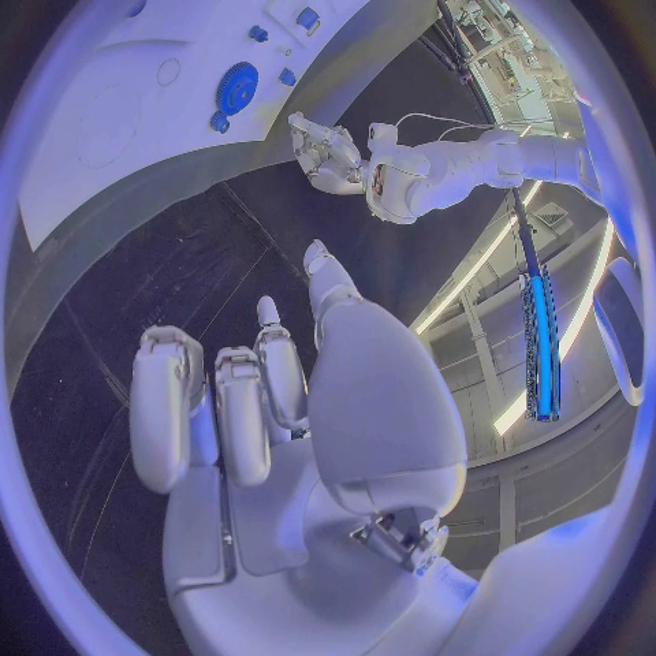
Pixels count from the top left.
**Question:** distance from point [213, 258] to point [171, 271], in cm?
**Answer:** approximately 17 centimetres

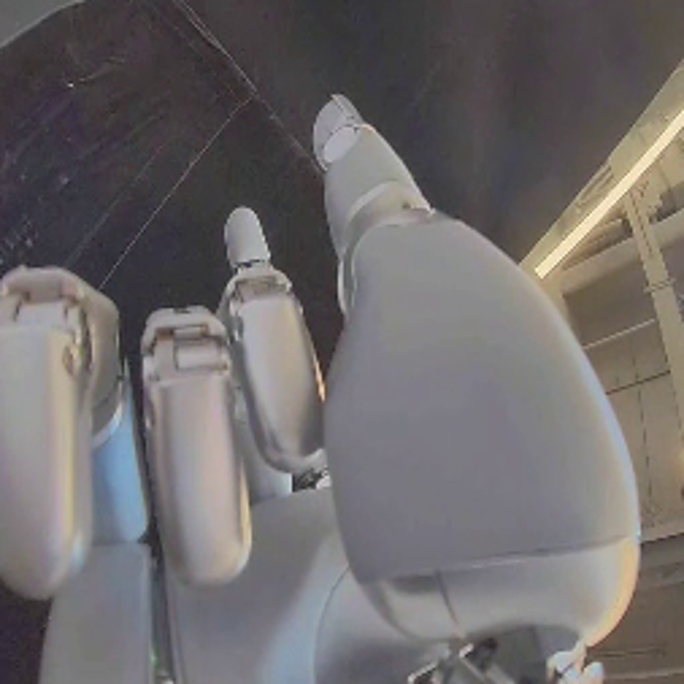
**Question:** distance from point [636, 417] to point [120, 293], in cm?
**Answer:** approximately 316 centimetres

